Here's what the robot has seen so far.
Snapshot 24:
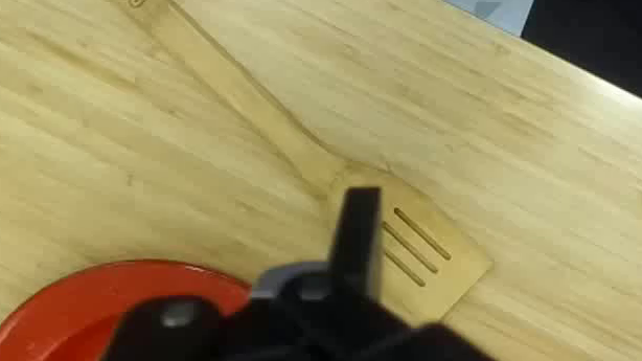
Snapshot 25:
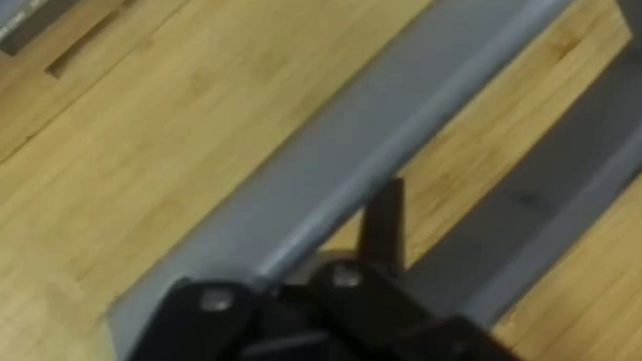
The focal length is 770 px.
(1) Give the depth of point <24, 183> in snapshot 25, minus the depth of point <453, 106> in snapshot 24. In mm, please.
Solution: -122 mm
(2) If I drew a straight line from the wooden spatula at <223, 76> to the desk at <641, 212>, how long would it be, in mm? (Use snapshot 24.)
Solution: 267 mm
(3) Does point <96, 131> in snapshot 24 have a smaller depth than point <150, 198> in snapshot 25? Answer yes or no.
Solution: no
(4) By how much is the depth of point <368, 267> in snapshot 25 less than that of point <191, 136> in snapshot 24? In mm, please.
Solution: 376 mm
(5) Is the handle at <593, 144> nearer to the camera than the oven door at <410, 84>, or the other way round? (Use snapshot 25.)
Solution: the oven door
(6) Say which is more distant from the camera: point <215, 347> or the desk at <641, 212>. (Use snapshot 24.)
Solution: the desk at <641, 212>
